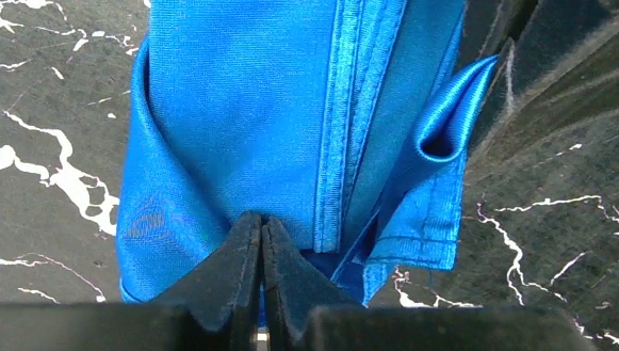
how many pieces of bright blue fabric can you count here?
just one, folded over
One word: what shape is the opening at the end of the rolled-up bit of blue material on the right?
Oval
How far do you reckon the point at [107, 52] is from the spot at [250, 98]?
2.0 inches
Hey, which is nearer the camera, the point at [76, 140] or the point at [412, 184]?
the point at [412, 184]
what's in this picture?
A folded, shiny blue piece of fabric lies on a dark surface with white marble-like veins, with black gripper fingers at the bottom edge and something dark and sheer at the upper right.
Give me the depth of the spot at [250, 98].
5.5 inches
